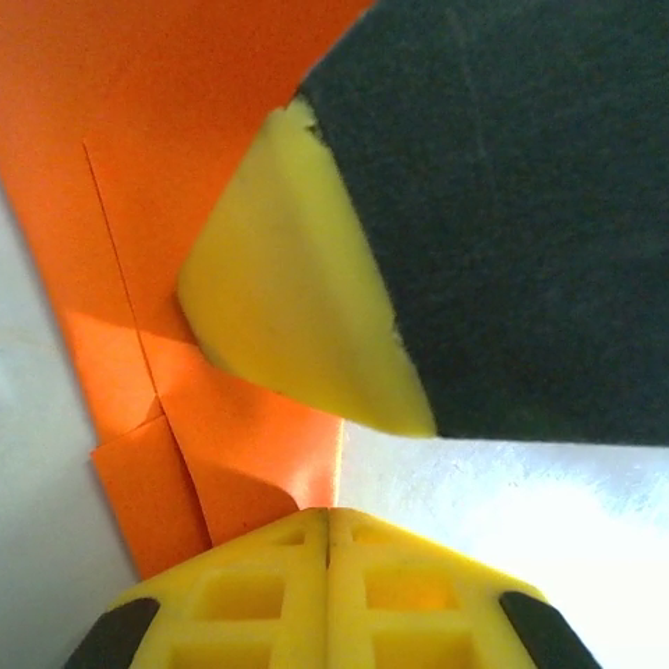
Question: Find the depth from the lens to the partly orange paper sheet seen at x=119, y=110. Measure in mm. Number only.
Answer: 77

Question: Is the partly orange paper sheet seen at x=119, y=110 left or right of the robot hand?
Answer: left

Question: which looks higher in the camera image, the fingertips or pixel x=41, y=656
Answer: the fingertips

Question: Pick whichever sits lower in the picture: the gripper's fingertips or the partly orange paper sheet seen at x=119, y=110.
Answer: the gripper's fingertips

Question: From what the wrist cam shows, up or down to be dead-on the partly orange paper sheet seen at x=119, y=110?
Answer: up

